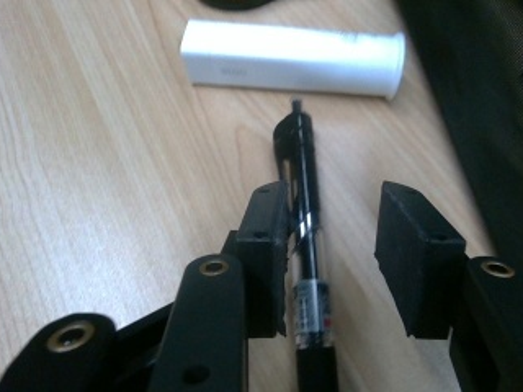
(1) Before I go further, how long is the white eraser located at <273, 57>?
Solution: ~89 mm.
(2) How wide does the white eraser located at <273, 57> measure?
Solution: ~24 mm.
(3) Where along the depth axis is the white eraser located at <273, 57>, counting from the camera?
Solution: ~142 mm.
